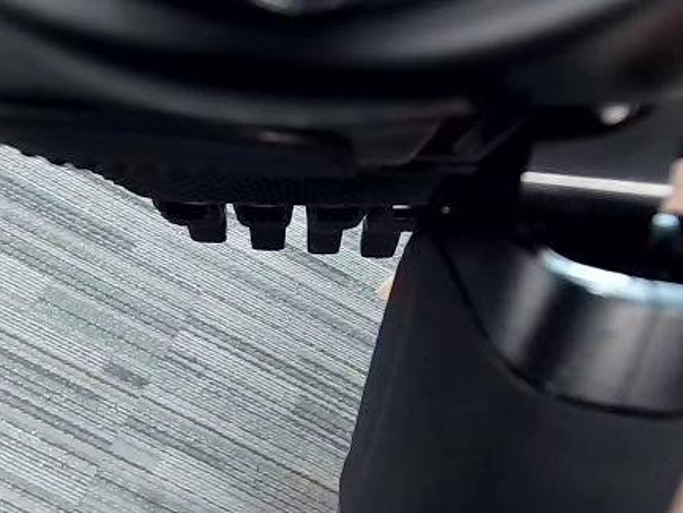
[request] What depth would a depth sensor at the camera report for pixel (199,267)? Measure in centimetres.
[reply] 53.5
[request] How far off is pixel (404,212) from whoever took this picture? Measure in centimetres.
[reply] 10.9
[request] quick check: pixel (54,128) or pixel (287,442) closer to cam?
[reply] pixel (54,128)
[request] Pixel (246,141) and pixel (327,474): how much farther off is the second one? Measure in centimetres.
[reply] 45.5
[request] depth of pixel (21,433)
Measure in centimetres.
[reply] 44.0
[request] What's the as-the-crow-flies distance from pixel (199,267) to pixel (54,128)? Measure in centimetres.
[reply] 50.4
